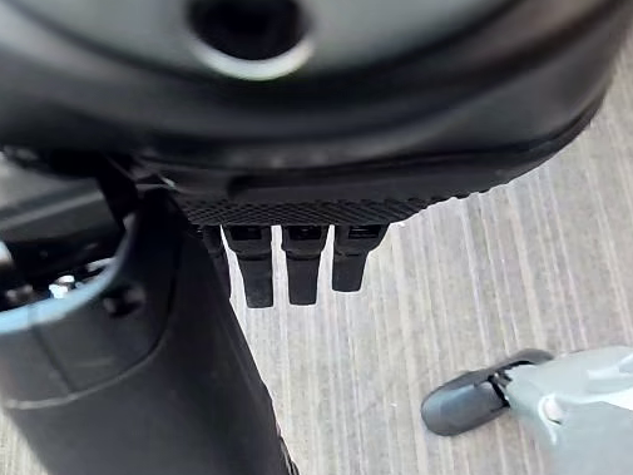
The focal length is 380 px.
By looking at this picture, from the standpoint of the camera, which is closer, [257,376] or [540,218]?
[257,376]

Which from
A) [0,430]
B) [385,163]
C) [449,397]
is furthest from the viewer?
[0,430]

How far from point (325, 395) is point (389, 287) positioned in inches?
8.13

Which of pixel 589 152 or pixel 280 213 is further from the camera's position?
pixel 589 152

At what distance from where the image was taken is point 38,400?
0.05m

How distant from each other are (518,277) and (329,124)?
60.6 cm

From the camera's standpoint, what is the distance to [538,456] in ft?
1.73

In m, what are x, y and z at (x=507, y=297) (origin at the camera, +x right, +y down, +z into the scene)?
(0.281, 0.090, 0.580)

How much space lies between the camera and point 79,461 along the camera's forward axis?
0.06 meters

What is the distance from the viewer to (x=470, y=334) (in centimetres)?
58.0

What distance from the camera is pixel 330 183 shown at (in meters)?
0.07

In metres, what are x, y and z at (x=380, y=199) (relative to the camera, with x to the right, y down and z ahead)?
(0.013, -0.008, 0.082)

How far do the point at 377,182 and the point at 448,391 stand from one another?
22.48 inches

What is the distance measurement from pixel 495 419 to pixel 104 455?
61.6cm

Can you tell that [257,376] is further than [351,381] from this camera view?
No

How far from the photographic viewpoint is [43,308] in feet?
0.15

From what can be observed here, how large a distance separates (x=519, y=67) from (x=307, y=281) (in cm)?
11.9

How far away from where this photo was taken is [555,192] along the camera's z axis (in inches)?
23.54

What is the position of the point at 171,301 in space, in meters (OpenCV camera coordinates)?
(-0.023, 0.010, 0.058)

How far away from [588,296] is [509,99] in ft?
2.02

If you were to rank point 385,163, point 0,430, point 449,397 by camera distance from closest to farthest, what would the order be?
point 385,163 < point 449,397 < point 0,430

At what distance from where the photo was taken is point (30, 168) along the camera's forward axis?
0.05 m

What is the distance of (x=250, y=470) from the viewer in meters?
0.07
